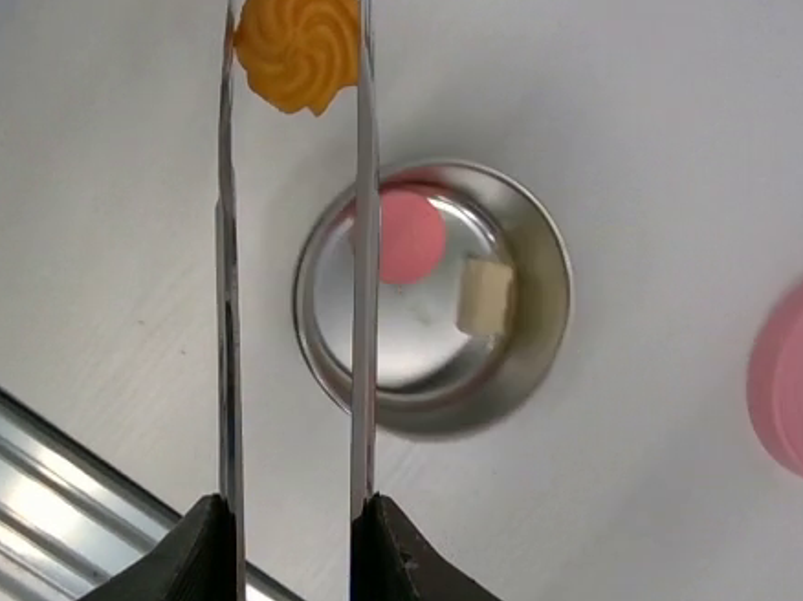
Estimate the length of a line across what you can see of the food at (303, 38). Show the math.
True span ≈ 3.4 cm
Opposite edges: (235, 38), (358, 38)
Span in pixels = 358 − 235 = 123 px
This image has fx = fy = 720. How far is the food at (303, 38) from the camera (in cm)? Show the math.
Depth = focal length × true span ÷ span in pixels = 720 × 3.4 ÷ 123 = 19.9 cm
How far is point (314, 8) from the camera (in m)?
0.195
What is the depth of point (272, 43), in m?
0.198
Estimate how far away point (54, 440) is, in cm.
36.6
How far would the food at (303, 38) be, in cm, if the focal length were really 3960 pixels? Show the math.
Depth = focal length × true span ÷ span in pixels = 3960 × 3.4 ÷ 123 = 109.5 cm
